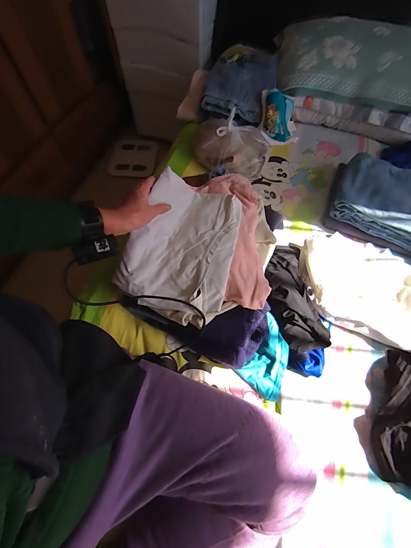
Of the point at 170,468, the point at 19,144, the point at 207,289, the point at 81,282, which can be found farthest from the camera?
the point at 19,144

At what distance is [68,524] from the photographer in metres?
0.307

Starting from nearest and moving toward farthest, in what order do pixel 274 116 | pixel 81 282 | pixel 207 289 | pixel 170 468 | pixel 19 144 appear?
pixel 170 468, pixel 207 289, pixel 81 282, pixel 274 116, pixel 19 144

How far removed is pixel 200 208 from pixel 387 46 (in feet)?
3.057

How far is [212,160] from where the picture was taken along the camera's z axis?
0.800 meters

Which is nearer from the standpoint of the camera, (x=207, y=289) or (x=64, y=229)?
(x=64, y=229)

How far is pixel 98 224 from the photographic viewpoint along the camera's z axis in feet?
1.395

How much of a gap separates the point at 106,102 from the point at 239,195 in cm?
134.8

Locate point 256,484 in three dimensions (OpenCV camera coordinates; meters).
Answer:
(0.071, 0.295, 0.357)

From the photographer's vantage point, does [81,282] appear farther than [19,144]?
No

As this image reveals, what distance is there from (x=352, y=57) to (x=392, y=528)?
49.51 inches

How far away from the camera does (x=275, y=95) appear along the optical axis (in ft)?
2.820

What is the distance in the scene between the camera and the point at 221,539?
1.172 ft

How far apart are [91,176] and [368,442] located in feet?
5.702

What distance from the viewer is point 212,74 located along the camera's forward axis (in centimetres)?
96.8

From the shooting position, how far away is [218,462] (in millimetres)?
373

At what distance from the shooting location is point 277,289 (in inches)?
22.18

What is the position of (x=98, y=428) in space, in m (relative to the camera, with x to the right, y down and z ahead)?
(-0.140, 0.201, 0.331)

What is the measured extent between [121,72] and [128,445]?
172.7cm

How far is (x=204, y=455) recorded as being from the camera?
1.241 feet

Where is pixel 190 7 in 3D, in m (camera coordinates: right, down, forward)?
(-0.064, -1.124, 1.050)

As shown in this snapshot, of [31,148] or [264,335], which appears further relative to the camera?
[31,148]

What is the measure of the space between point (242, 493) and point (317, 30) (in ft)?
4.462
